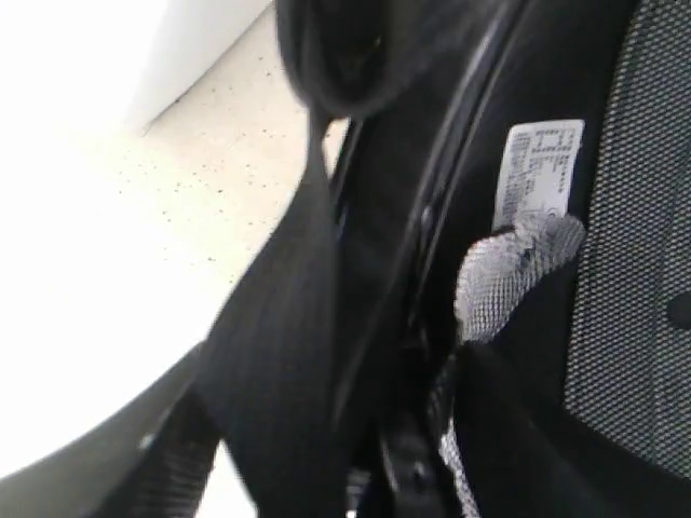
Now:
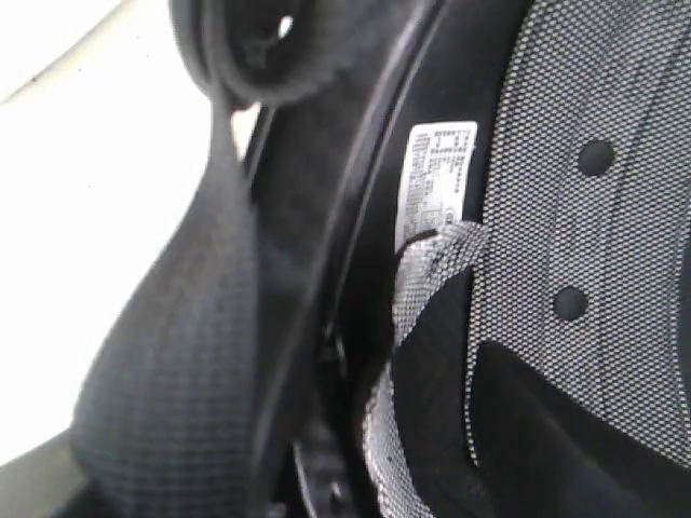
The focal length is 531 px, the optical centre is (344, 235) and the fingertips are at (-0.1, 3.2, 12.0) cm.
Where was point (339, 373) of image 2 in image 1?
[423, 360]
